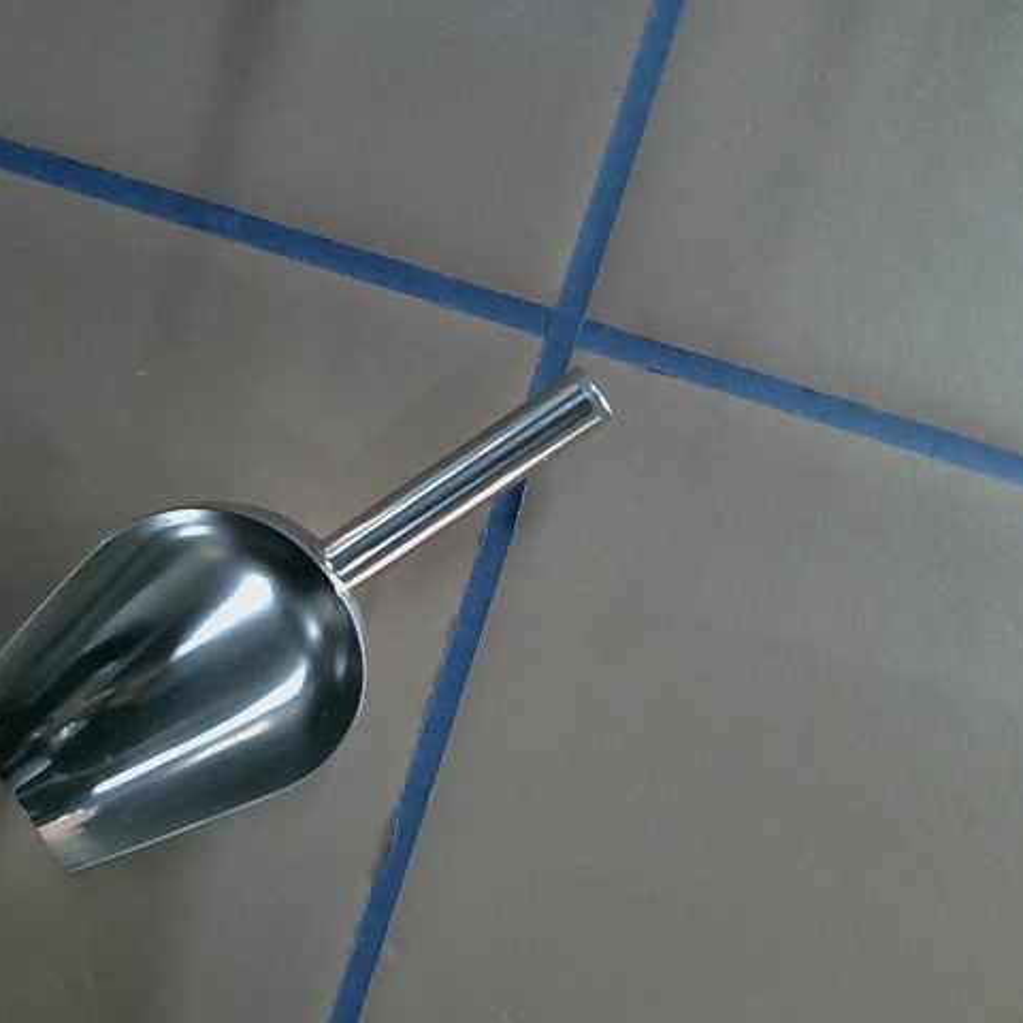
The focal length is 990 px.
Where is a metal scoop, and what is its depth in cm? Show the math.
Position in the image: (184, 680)
Endpoints: (22, 802), (538, 396)
Apparent span = sqrt((538 - 22)**2 + (802 - 396)**2) = 657 px
Real span ~ 21.7 cm
Depth = focal length * real span / apparent span = 990 * 21.7 / 657 = 32.7 cm
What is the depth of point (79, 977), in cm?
35.2
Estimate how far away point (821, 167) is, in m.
0.330
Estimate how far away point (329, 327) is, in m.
0.331
